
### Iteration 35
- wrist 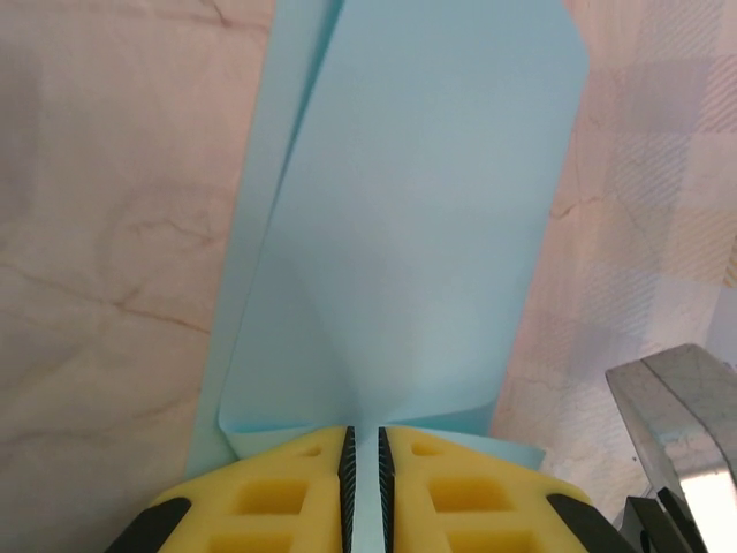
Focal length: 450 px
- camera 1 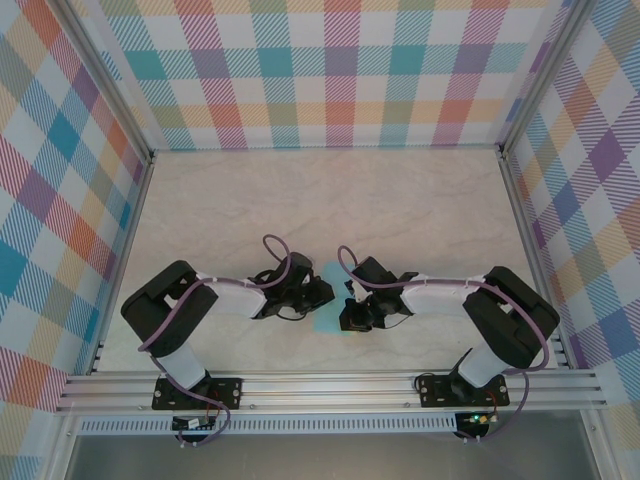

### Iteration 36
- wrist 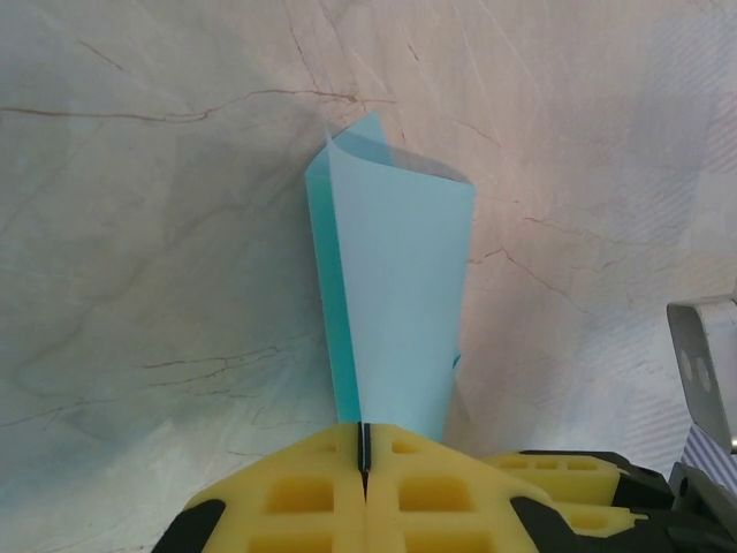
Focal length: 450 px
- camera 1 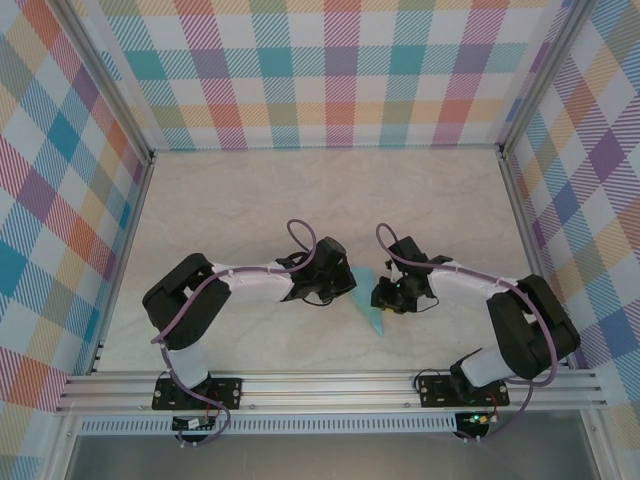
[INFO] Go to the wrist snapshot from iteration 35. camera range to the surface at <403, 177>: 9 cm
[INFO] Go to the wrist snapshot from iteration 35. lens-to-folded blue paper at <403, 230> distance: 9 cm
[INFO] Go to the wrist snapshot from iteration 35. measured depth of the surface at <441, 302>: 10 cm
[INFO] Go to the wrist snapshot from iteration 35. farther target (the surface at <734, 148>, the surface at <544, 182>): The surface at <734, 148>
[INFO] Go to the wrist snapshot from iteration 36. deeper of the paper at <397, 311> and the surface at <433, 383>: The surface at <433, 383>
